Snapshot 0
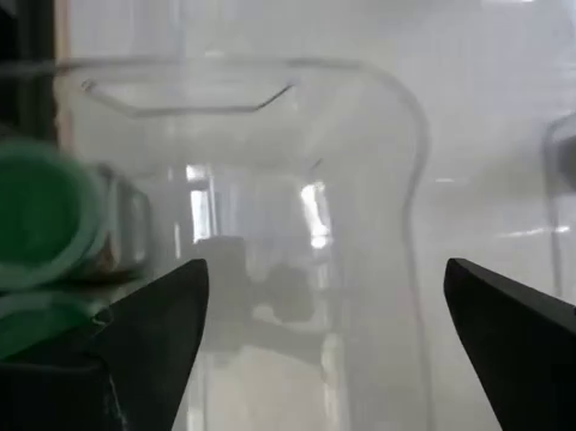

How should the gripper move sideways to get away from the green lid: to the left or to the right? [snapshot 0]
right
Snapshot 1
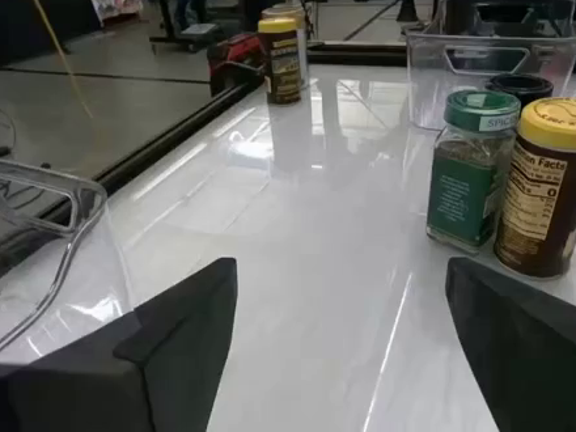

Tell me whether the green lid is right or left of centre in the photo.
right
